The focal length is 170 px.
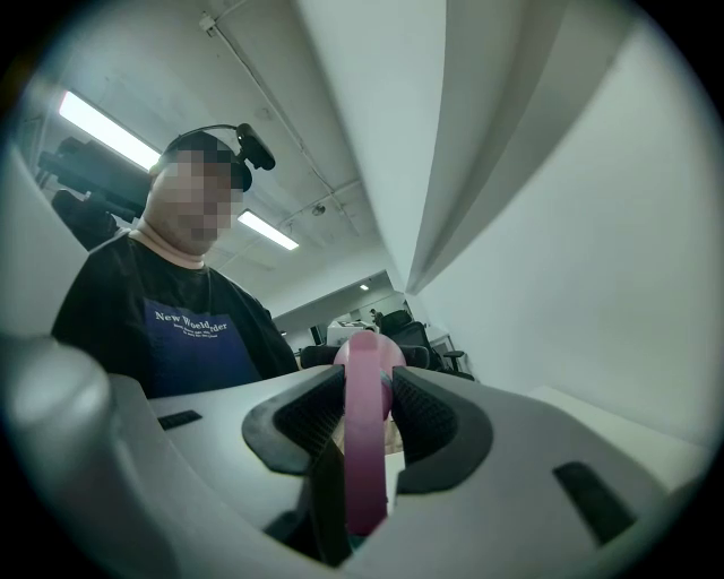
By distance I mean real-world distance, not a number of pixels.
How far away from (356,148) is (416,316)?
9.469ft

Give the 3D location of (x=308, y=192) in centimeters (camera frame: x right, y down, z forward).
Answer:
(-89.8, -144.1, 234.9)

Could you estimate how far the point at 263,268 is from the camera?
3.937m

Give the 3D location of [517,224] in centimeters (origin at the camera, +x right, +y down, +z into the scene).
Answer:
(40.0, -16.5, 35.0)

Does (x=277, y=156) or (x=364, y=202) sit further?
(x=364, y=202)

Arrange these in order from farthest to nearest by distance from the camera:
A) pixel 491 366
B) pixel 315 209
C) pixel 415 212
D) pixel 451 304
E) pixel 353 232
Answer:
pixel 353 232 > pixel 315 209 > pixel 451 304 > pixel 491 366 > pixel 415 212

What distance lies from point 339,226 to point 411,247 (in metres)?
2.696

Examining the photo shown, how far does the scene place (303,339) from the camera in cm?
451.6

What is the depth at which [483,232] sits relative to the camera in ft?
1.706

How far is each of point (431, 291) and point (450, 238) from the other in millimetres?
994

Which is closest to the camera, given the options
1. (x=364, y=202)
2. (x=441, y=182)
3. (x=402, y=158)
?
(x=441, y=182)

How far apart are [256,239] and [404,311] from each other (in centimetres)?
301.9

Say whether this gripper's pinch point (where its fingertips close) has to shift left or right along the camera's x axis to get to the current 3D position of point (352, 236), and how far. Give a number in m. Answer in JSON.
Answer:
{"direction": "left", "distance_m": 0.317}

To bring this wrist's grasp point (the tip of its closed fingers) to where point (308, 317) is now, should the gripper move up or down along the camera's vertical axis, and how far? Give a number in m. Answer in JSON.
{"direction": "down", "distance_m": 0.813}

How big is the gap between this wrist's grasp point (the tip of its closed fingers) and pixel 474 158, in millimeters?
574

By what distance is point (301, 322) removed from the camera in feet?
15.144

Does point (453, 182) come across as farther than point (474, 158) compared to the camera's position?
Yes

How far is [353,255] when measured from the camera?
3671 millimetres

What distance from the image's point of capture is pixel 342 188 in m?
2.229

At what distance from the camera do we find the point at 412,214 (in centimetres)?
70.0

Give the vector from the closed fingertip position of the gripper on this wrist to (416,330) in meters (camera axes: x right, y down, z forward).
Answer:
(0.502, 0.385, 1.515)

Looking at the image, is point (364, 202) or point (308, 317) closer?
point (364, 202)

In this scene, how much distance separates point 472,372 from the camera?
1221mm

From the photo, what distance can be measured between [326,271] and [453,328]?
296.2 cm

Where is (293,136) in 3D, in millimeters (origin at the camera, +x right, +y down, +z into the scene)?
(-731, -1502, 1294)

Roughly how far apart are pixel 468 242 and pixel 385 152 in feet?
1.758

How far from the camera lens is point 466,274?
0.792 m
